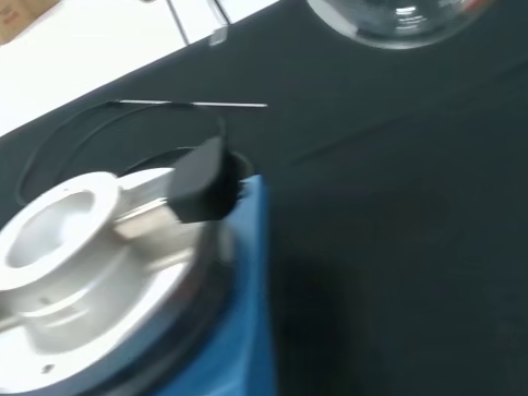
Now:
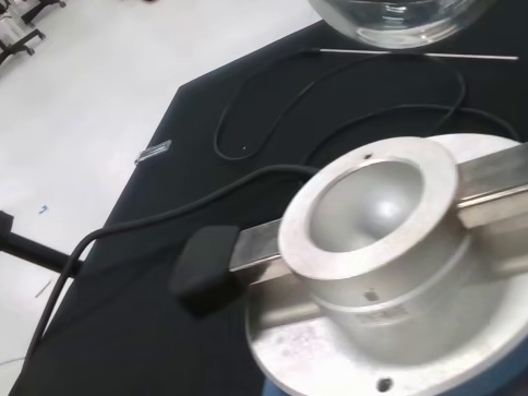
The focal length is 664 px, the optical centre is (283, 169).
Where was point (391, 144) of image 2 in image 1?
[84, 178]
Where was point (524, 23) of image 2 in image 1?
[276, 74]
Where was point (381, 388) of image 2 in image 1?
[44, 372]
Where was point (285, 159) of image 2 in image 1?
hidden
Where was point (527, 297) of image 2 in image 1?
[159, 287]
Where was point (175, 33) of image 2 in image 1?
[34, 85]
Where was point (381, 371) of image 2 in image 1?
[49, 358]
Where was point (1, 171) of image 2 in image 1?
out of view
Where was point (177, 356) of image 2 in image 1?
out of view
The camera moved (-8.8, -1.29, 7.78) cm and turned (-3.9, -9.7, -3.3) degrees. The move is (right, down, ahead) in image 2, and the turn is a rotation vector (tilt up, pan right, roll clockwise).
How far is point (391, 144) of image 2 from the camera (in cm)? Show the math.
Same point in image 1: (84, 178)
Lens distortion: small
Without the rotation = (84, 178) rotated by (3.9, 9.7, 3.3) degrees = (202, 125)
Parallax in x = 202 - 391 = -189 px
Pixels from centre = 202 - 283 = -81 px
Depth = (focal length * move right - pixels from centre * move ahead) / parallax = (664 * (-8.8) - (-81) * 7.78) / (-189) = (-5843.2 - (-630.18)) / (-189) = -5213.02 / (-189) = 27.6 cm
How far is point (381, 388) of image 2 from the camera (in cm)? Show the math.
Same point in image 1: (44, 372)
Lens distortion: small
Without the rotation = (44, 372) rotated by (3.9, 9.7, 3.3) degrees = (159, 306)
Parallax in x = 159 - 381 = -222 px
Pixels from centre = 159 - 283 = -124 px
Depth = (focal length * move right - pixels from centre * move ahead) / parallax = (664 * (-8.8) - (-124) * 7.78) / (-222) = (-5843.2 - (-964.72)) / (-222) = -4878.48 / (-222) = 22.0 cm
